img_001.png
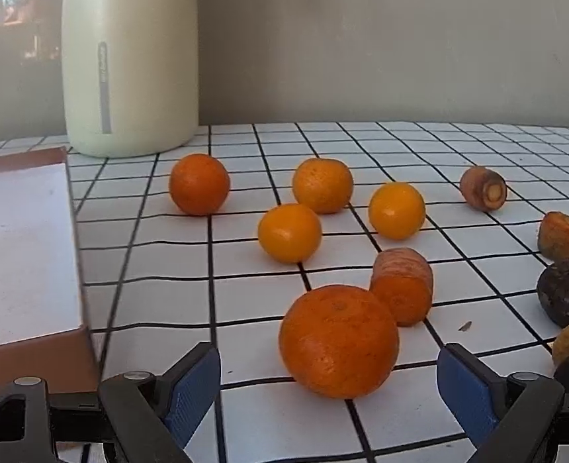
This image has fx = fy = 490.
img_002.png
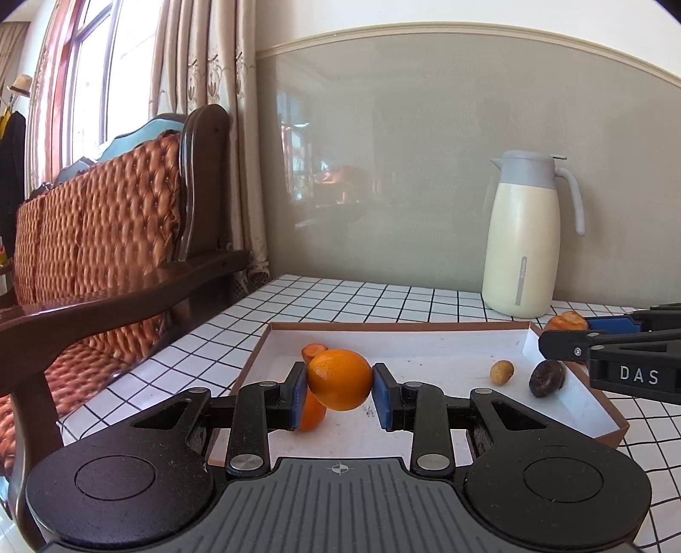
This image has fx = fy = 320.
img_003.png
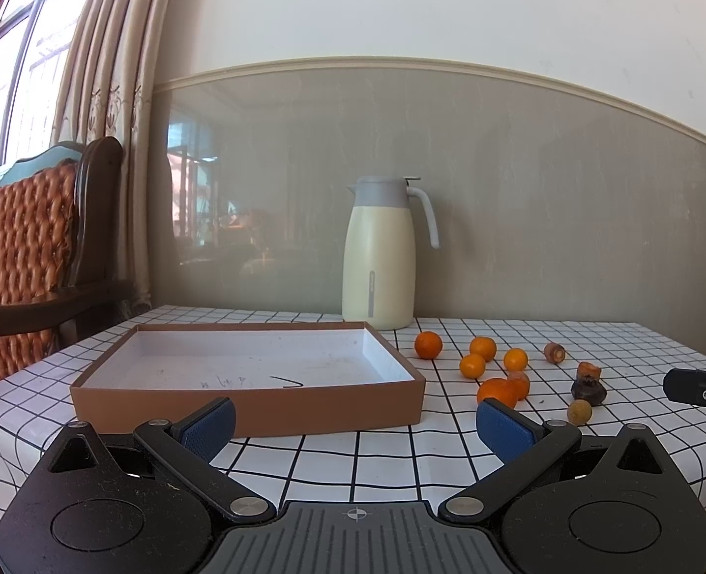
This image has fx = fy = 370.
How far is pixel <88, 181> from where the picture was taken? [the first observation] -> ~38.7cm
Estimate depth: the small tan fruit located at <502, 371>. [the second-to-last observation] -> ~30.8cm
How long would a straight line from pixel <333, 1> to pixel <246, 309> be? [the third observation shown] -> ~79.7cm
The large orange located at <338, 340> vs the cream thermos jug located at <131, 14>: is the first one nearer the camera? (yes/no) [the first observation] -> yes
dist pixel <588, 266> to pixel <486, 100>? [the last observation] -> ~45.2cm
